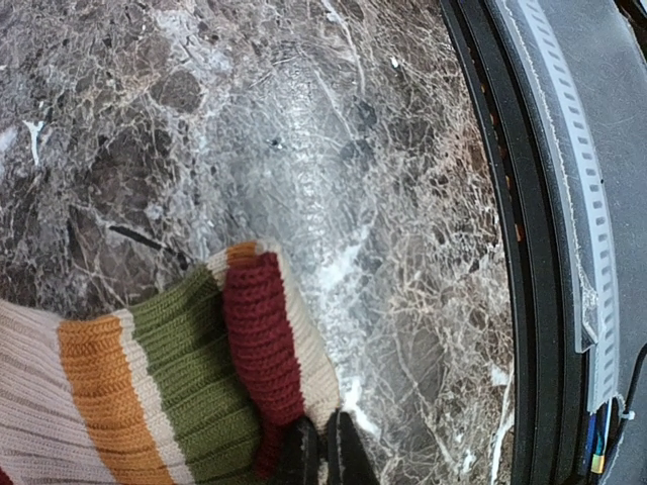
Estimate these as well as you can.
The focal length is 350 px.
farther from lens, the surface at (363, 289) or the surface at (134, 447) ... surface at (363, 289)
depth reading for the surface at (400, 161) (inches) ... 5
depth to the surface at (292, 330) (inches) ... 4
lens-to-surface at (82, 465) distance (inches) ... 3
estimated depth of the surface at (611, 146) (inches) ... 8
